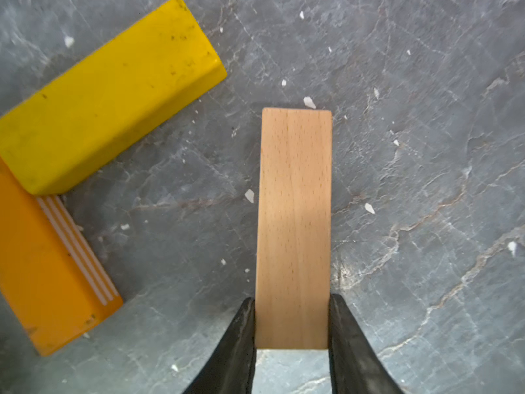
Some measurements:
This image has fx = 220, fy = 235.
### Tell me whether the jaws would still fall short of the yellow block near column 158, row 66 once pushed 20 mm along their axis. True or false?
True.

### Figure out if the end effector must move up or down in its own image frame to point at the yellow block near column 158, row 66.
Up.

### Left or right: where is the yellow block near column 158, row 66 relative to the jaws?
Left.

